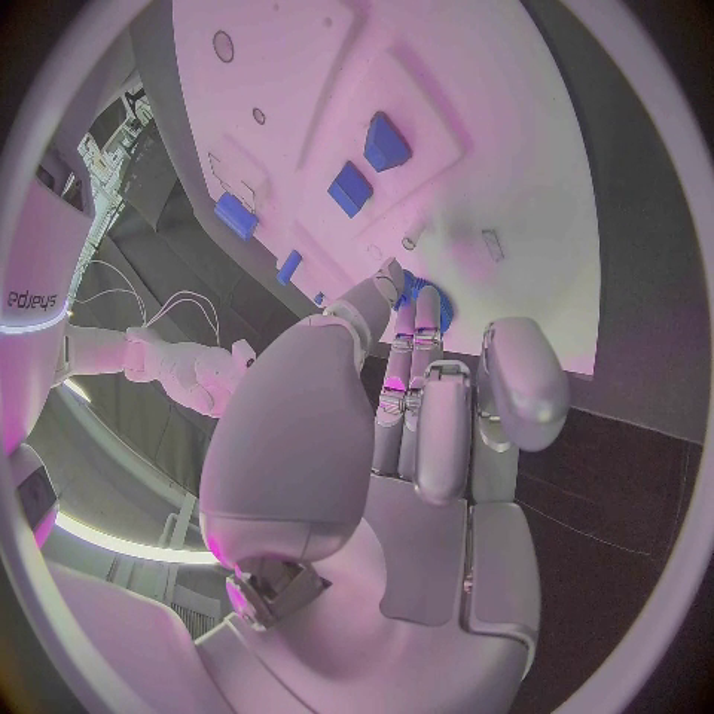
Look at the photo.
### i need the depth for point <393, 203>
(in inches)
4.4

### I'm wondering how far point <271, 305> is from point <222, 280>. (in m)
0.383

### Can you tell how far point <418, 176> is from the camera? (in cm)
8.8

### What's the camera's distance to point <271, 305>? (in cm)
135.0

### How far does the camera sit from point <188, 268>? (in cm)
99.9

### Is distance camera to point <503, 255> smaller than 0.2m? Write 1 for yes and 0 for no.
1

